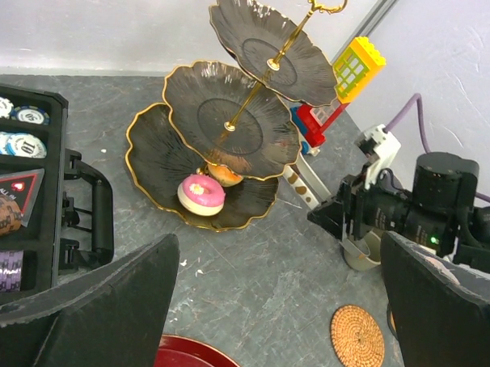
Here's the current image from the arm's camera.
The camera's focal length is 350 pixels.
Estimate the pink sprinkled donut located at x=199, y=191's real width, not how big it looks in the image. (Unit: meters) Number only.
0.068

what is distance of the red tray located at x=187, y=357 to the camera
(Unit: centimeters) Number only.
41.0

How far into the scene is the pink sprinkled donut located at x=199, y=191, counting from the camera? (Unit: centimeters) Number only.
49.5

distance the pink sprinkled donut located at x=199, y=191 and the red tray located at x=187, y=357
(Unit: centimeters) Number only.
21.4

